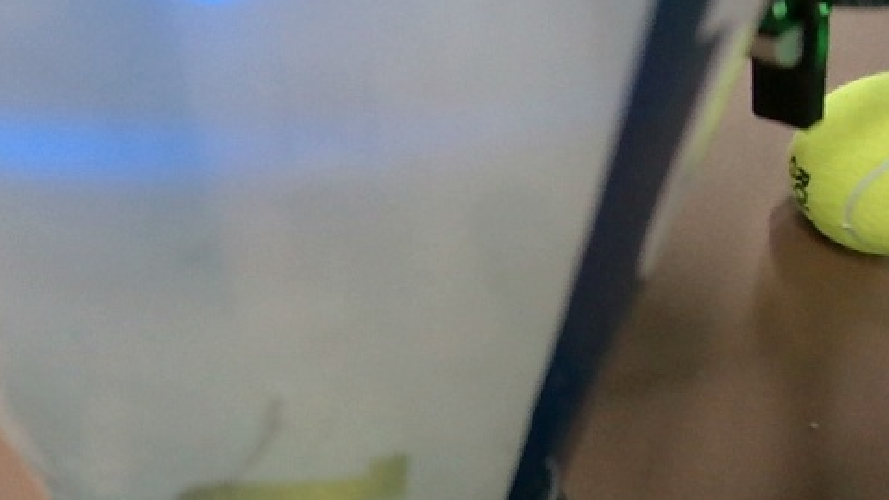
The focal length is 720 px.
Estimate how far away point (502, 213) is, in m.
0.077
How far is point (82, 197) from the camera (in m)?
0.067
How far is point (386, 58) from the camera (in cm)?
7.2
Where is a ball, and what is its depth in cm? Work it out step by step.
Pixel: (882, 169)
Endpoints: (879, 75), (879, 254)
Size in the image = 254 - 75 = 179 px
True size ≈ 6.6 cm
Depth = focal length · true size / size in the image = 720 · 6.6 / 179 = 26.5 cm
